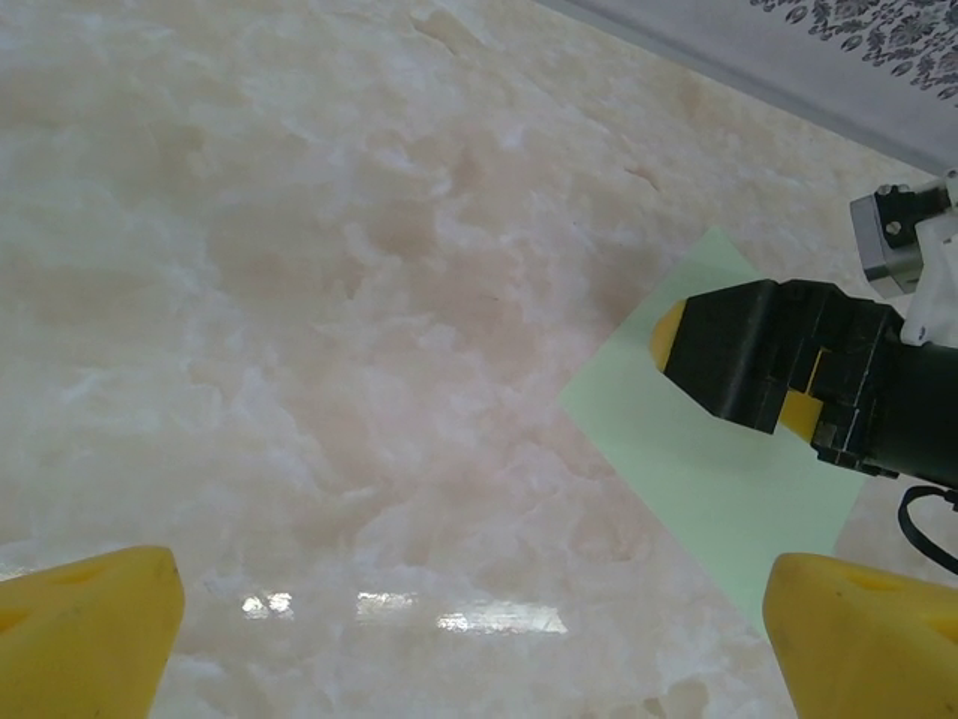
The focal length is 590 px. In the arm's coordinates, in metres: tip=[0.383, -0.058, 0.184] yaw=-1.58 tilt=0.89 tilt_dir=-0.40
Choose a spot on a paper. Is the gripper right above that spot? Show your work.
Paper: pixel (743, 495)
Spot straight below the gripper: (292, 575)
Offset right in the picture ≈ 0.248 m
Offset up in the picture ≈ 0.046 m
Picture right, in the arm's axes = (cos(yaw), sin(yaw)) = (cos(-1.58), sin(-1.58)) = (-0.009, -1.000)
Picture up, in the arm's axes = (-sin(yaw), cos(yaw)) = (1.000, -0.009)
Move = offset right × picture right + offset up × picture up = 0.248 × (-0.009, -1.000) + 0.046 × (1.000, -0.009) = (0.044, -0.248) m
New position = tip + move = (0.383, -0.058) + (0.044, -0.248) = (0.427, -0.306) m
Distance to move = √(0.044² + (-0.248)²) = 0.252 m
Lined up (within 0.02 m)? 0.252 ≥ 0.02, so no
